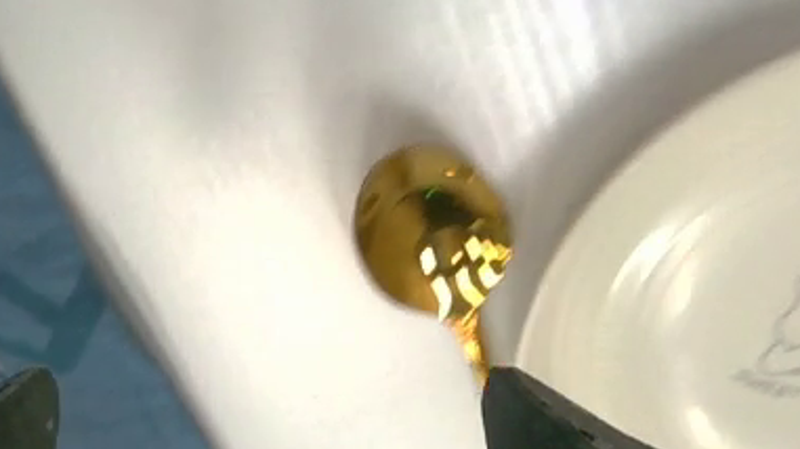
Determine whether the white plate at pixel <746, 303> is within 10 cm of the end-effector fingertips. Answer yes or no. no
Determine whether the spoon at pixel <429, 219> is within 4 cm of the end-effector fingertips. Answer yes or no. no
